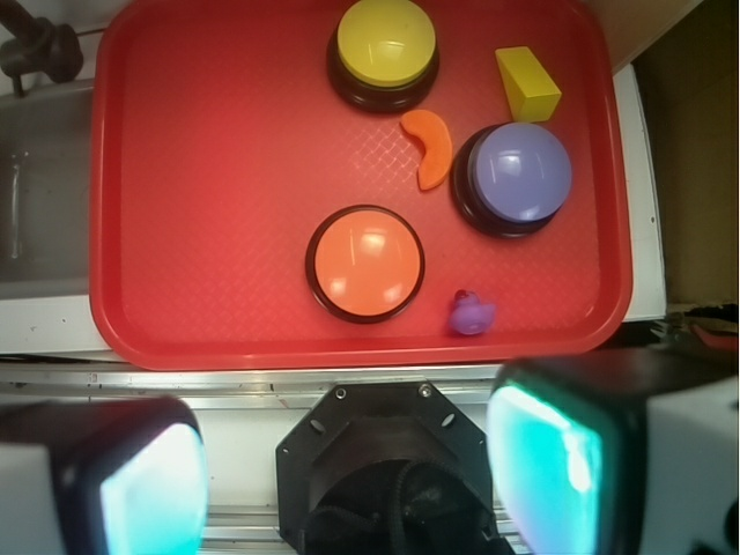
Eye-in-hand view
Point to the orange button, then give the depth in mm. Answer in JSON.
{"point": [364, 264], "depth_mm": 257}

I'd like the distance from the camera to the orange slice. I need it in mm. Answer in JSON.
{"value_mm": 285}

How far is the spot at pixel (229, 214) from where the picture was taken (mm)? Answer in JSON.
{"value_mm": 288}

How long would a straight line from the spot at pixel (298, 24) to the spot at pixel (190, 213) be (mm)? Answer in JSON.
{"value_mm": 174}

Locate the red tray with one point. Answer in JSON.
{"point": [207, 231]}

